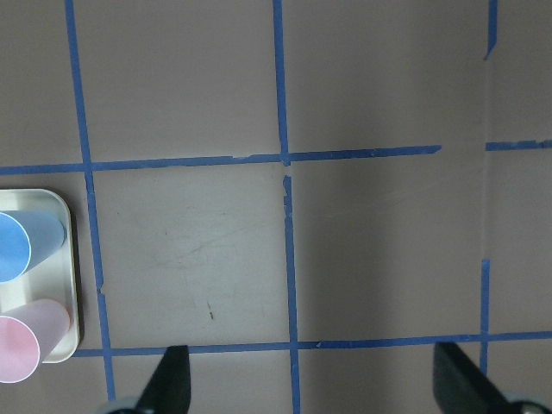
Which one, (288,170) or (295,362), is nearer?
(288,170)

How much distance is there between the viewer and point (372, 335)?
504 millimetres

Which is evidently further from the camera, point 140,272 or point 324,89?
point 140,272

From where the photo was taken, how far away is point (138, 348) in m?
0.51

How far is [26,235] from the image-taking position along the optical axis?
0.41 metres

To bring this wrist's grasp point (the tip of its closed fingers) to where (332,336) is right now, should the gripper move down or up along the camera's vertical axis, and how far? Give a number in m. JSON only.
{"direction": "down", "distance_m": 0.107}

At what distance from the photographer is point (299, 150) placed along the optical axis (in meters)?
0.47

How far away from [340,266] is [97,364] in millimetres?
338

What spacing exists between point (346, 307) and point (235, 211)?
7.18 inches

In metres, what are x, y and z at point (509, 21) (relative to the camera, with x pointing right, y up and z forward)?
(0.260, 0.210, 0.449)

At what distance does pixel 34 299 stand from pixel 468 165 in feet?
1.84

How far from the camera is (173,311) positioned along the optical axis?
19.87 inches

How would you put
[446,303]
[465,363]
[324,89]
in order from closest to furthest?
[465,363]
[324,89]
[446,303]

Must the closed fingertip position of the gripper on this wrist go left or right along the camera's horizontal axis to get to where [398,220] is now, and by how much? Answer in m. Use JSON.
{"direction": "right", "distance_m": 0.132}

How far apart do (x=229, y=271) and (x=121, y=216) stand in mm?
149

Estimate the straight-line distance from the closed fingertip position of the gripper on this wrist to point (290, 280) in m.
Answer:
0.34

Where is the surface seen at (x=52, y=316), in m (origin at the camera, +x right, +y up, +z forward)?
(-0.267, -0.129, 0.467)

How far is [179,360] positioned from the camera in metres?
0.13

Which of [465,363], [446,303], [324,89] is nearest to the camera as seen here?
[465,363]

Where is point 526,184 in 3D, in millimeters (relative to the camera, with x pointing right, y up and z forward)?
(294, 27, 474)

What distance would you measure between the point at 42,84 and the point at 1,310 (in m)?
0.29

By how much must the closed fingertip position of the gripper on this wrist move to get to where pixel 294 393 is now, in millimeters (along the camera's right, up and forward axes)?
(7, -185, 357)

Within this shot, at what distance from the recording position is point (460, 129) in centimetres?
46.7

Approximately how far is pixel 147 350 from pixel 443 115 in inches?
18.40

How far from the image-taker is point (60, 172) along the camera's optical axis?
48.2 centimetres

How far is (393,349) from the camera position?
506 millimetres

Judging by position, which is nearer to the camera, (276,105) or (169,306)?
(276,105)
